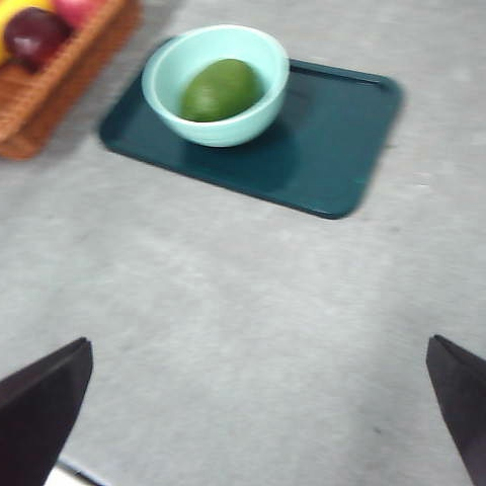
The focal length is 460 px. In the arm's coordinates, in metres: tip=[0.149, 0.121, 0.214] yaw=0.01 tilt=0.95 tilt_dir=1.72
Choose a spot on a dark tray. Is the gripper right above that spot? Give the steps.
Dark tray: at (332, 133)
Going straight down, the gripper lands at: (320, 456)
Error right in the image ~ 0.031 m
Error up in the image ~ 0.268 m
Image right, in the arm's axes = (cos(yaw), sin(yaw)) = (cos(0.01), sin(0.01)) = (1.000, 0.010)
Image up, in the arm's axes = (-sin(yaw), cos(yaw)) = (-0.010, 1.000)
Move = error right * image right + error up * image up = 0.031 * (1.000, 0.010) + 0.268 * (-0.010, 1.000) = (0.028, 0.268) m
New position = tip + move = (0.149, 0.121) + (0.028, 0.268) = (0.177, 0.389) m
Length of the move = sqrt(0.028**2 + 0.268**2) = 0.269 m
Lined up (within 0.02 m)? 0.269 >= 0.02, so no
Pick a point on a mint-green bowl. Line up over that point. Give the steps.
Mint-green bowl: at (216, 83)
Going straight down, the gripper lands at: (320, 456)
Error right in the image ~ -0.064 m
Error up in the image ~ 0.284 m
Image right, in the arm's axes = (cos(yaw), sin(yaw)) = (cos(0.01), sin(0.01)) = (1.000, 0.010)
Image up, in the arm's axes = (-sin(yaw), cos(yaw)) = (-0.010, 1.000)
Move = error right * image right + error up * image up = -0.064 * (1.000, 0.010) + 0.284 * (-0.010, 1.000) = (-0.067, 0.283) m
New position = tip + move = (0.149, 0.121) + (-0.067, 0.283) = (0.082, 0.404) m
Length of the move = sqrt((-0.067)**2 + 0.283**2) = 0.291 m
Lined up to begin with (within 0.02 m)? 0.291 >= 0.02, so no
